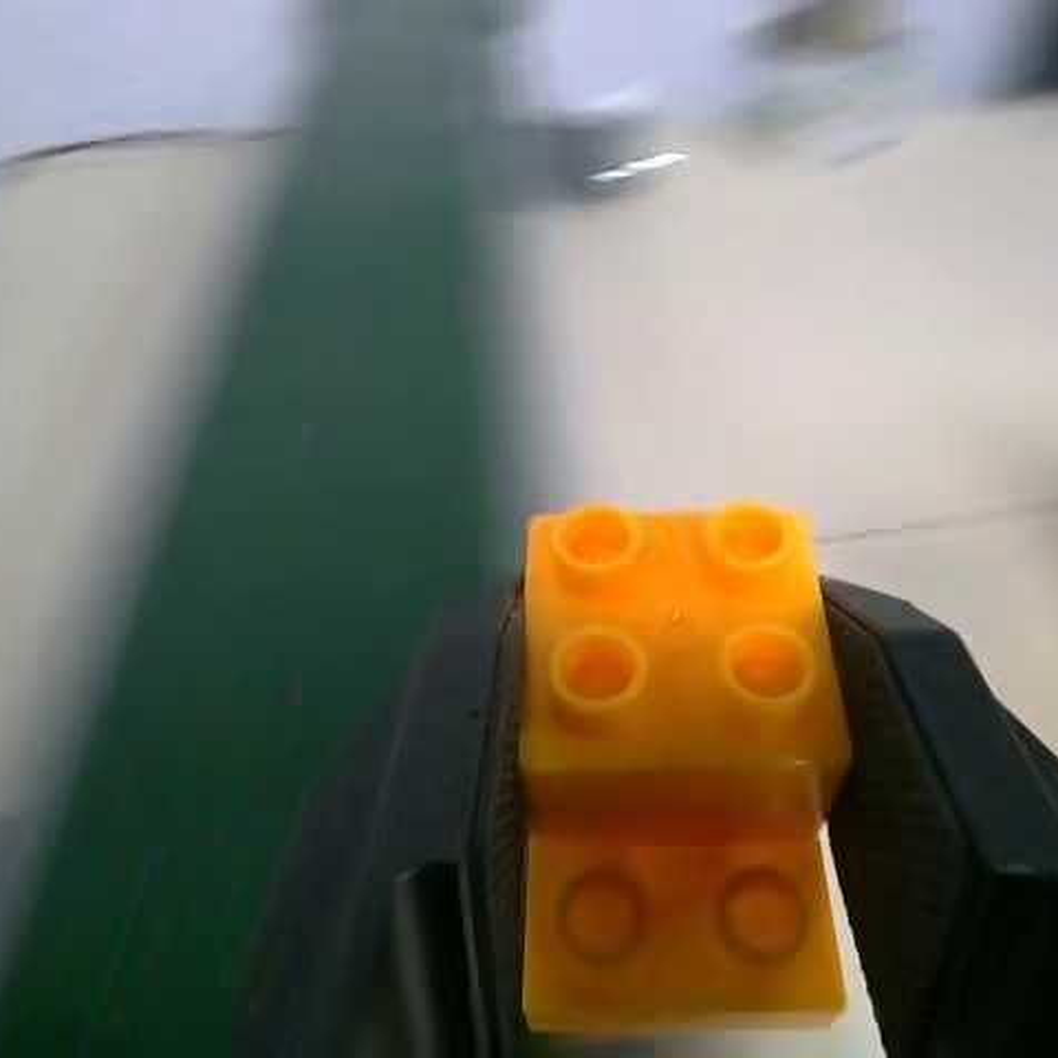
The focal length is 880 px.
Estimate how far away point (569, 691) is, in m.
0.081
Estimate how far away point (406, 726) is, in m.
0.068
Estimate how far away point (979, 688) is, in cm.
7.0
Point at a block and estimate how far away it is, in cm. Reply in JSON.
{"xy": [679, 710], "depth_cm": 8.0}
